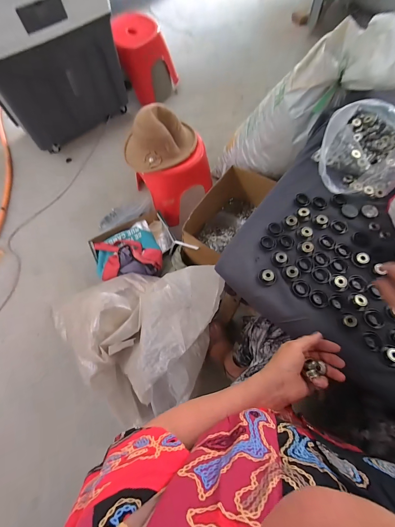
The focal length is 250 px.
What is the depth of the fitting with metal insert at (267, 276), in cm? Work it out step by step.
Opposite edges: (258, 276), (275, 276)
Real size ≈ 3.3 cm
Size in the image = 275 - 258 = 17 px
Depth = focal length · real size / size in the image = 250 · 3.3 / 17 = 48.5 cm
